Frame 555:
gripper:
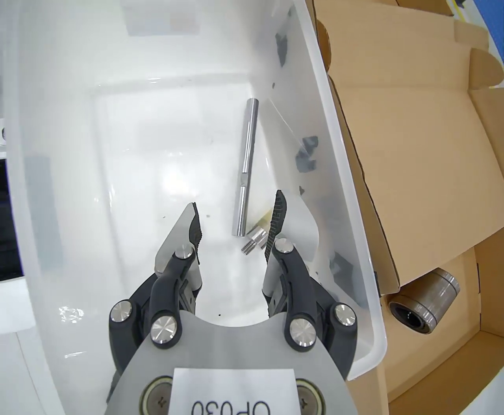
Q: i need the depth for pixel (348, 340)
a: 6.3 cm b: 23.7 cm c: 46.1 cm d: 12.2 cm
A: a
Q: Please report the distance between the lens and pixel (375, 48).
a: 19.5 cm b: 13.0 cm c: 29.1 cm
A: a
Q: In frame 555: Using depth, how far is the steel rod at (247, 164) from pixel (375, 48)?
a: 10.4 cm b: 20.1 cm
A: b
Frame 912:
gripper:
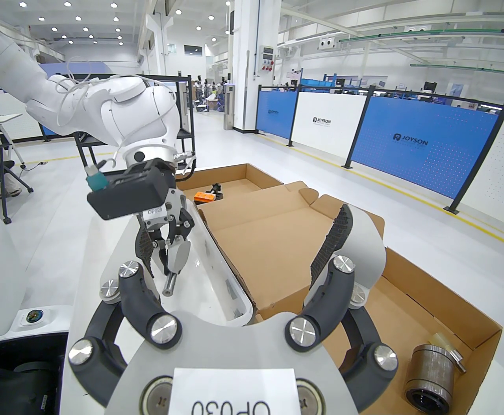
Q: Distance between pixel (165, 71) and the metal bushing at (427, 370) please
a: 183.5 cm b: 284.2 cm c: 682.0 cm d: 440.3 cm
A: c
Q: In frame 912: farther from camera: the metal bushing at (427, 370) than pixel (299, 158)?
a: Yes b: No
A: b
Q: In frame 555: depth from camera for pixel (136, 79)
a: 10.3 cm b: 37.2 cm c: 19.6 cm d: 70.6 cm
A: c
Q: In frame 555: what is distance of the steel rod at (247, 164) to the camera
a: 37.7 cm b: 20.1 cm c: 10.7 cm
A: b
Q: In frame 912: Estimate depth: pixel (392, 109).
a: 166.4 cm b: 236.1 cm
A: b
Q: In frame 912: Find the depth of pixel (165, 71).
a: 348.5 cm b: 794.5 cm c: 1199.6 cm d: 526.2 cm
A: d
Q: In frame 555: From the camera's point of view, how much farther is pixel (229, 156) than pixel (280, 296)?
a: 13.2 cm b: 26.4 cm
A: a
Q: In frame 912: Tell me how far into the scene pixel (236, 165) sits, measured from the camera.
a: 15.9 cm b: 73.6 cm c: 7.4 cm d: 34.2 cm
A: b
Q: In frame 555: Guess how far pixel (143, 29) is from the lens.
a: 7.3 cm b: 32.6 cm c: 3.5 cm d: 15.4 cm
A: d
